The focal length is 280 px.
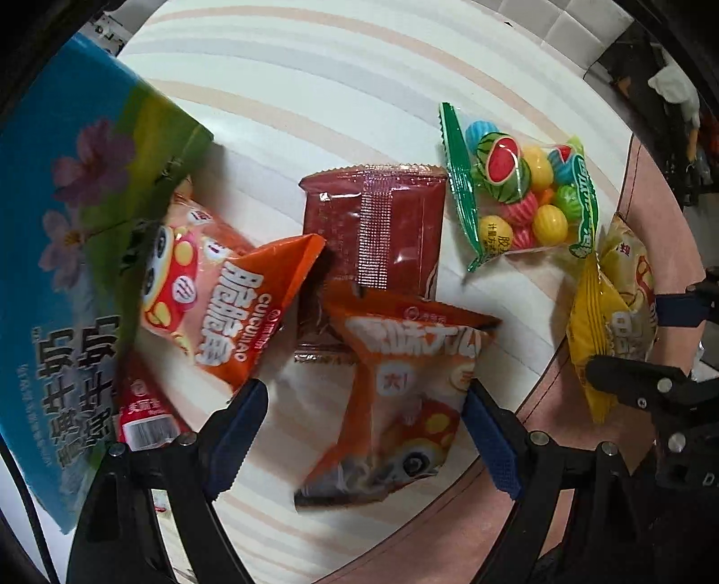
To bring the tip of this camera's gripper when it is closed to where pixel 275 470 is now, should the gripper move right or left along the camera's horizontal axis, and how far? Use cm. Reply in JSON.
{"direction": "left", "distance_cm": 5.3}

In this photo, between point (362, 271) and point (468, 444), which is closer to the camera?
point (362, 271)

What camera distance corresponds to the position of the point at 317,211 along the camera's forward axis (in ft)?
0.362

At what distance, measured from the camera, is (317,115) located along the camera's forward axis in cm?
11.3

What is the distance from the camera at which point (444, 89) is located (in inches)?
4.24

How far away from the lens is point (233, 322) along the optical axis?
0.349ft

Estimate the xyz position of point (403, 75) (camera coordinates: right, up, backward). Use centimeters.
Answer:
(2.3, 12.0, -10.8)

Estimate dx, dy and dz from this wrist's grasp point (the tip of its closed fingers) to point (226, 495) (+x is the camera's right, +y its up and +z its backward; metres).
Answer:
(-0.101, -0.110, -0.022)

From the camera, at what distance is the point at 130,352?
0.133 meters

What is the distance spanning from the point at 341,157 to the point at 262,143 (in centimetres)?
4.3

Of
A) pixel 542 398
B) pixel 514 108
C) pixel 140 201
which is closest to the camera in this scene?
pixel 140 201

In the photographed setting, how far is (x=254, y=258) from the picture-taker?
9.9 cm

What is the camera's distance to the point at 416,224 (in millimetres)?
108

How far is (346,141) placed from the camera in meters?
0.115

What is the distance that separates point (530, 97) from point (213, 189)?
0.616ft

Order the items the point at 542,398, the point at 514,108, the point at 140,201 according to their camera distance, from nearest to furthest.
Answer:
the point at 140,201, the point at 514,108, the point at 542,398

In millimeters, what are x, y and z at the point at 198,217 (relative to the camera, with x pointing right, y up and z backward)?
(-72, 38, -104)

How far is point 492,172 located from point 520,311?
2.80 inches

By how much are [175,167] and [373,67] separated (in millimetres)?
114

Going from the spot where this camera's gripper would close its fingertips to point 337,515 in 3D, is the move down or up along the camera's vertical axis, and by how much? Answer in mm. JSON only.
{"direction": "down", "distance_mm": 110}

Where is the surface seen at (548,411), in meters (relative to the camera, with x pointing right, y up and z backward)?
(0.114, -0.066, -0.131)

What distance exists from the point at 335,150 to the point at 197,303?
0.093 meters

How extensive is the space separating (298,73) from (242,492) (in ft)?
0.886

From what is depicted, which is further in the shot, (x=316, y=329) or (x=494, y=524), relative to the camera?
(x=494, y=524)

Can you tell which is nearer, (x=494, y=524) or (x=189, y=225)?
(x=189, y=225)

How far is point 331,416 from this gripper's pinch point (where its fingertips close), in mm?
29

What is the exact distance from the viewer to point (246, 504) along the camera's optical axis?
6.00 inches
